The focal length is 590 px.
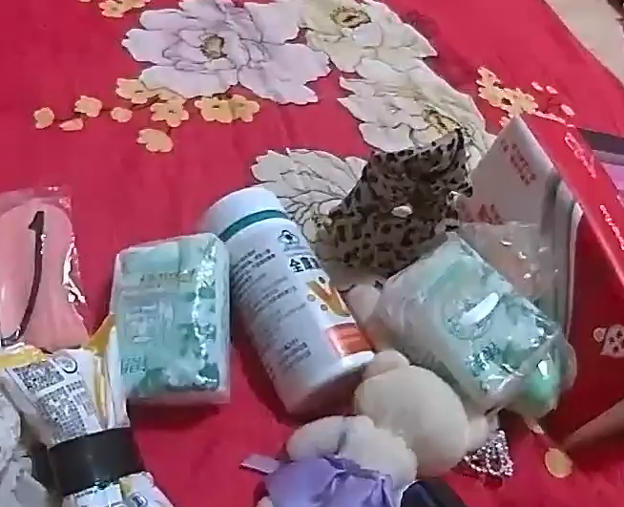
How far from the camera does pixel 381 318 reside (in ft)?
0.914

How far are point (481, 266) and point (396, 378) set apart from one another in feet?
0.230

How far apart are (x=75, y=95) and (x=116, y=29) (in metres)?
0.097

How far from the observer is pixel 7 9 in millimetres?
419

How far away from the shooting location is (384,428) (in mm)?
241

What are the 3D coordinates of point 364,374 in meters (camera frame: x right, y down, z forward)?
(0.025, 0.053, 0.261)

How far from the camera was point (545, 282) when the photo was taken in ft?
1.047

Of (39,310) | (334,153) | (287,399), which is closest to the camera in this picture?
(39,310)

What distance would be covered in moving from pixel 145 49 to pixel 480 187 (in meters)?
0.265

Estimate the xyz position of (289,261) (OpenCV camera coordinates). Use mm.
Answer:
(-11, 4, 280)

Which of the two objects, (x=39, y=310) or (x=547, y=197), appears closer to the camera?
(x=39, y=310)

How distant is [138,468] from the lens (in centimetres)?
21.2

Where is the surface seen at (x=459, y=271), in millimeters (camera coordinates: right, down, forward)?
(71, 7, 277)

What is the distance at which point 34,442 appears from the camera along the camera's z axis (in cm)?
19.8

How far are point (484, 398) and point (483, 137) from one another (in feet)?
0.923

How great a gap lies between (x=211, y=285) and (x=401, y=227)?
0.390ft

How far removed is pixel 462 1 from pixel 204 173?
44.8cm

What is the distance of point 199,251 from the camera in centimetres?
26.6

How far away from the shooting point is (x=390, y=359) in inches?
10.32

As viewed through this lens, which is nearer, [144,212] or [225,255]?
[225,255]

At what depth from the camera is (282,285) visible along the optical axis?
273 mm

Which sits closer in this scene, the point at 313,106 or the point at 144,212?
the point at 144,212

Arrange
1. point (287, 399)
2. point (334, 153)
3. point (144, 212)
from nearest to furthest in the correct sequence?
point (287, 399), point (144, 212), point (334, 153)
